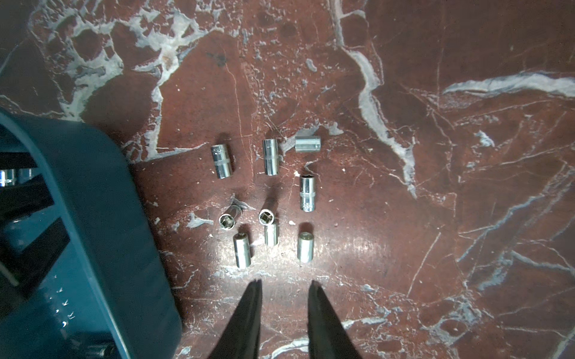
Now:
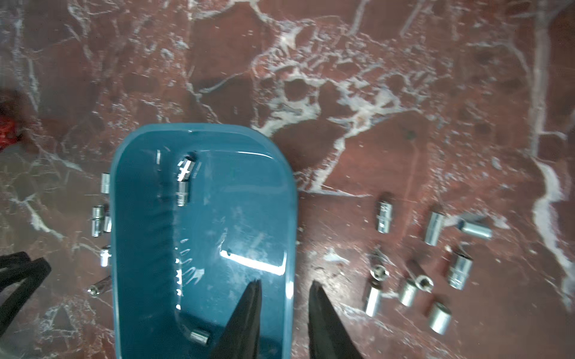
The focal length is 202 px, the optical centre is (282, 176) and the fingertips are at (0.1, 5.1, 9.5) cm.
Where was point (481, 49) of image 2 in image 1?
out of view
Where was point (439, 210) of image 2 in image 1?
[275, 135]
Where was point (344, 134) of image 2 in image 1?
[157, 82]
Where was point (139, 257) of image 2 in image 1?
out of view
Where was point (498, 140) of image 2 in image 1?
[305, 38]
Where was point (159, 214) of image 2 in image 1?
out of view
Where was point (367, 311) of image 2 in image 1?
[240, 265]
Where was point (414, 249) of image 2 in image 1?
[266, 185]
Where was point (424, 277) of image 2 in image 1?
[265, 212]
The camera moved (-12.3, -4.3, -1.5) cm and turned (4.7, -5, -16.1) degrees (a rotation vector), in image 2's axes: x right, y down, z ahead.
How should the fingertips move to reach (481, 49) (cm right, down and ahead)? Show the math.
In image 1: out of view, so can't triangulate
Depth: about 16.1 cm
Right of the camera: about 15.9 cm
Down from the camera: about -9.5 cm
Offset = (right, down, depth) - fingertips = (15.9, -9.5, 16.1) - (0.1, 5.1, 9.5) = (15.8, -14.6, 6.6) cm
Would closing now pinch that exact spot? no
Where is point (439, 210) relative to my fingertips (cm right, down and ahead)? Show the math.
In image 1: (275, 135)
Lens distortion: small
With the camera's turn undone = (275, 135) rotated by (-4.7, 5, 16.1) degrees = (302, 154)
Shift in x = 302 - 439 = -137 px
Pixels from centre = 302 - 282 = 20 px
Depth = (focal length * move right - pixels from centre * move ahead) / shift = (202 * (-12.3) - 20 * (-1.5)) / (-137) = (-2484.6 - (-30)) / (-137) = -2454.6 / (-137) = 17.9 cm
Right of the camera: about 13.9 cm
Down from the camera: about 2.8 cm
Offset = (right, down, depth) - fingertips = (13.9, 2.8, 17.9) - (0.1, 5.1, 9.5) = (13.8, -2.3, 8.4) cm
Would closing now pinch that exact spot? no
